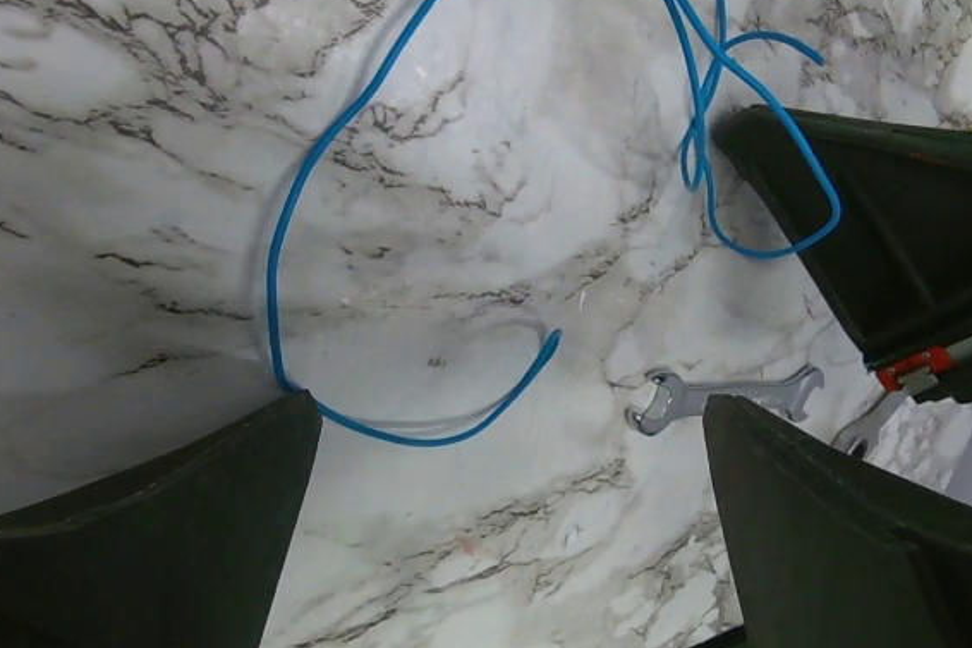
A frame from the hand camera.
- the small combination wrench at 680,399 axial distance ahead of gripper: 6.0 cm
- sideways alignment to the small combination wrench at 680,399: Right: 5.9 cm
